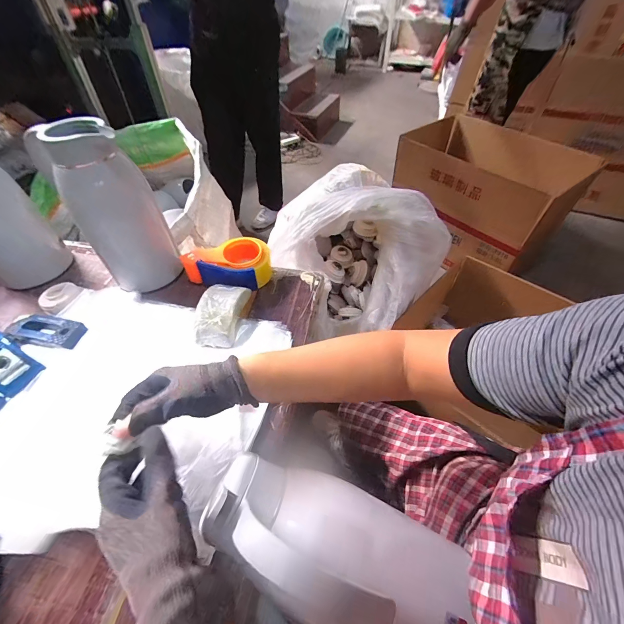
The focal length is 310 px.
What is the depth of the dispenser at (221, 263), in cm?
61.4
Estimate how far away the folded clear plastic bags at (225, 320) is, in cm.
53.7
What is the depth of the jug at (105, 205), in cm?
54.7
